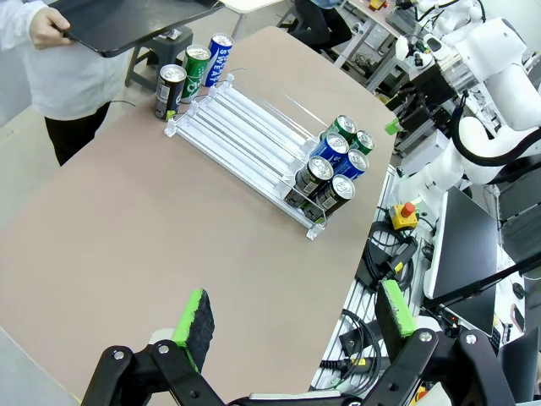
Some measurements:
please estimate depth for pixel (78, 286)
In centimeters, please. 39.9
State how much farther from the camera pixel (353, 13) is than pixel (451, 228). In centimeters, please. 194.5
Ranking pixel (423, 310) and pixel (42, 180) by distance from the camera, which comes out farther? pixel (42, 180)
Find the depth of pixel (162, 98). In centimeters, please. 54.9
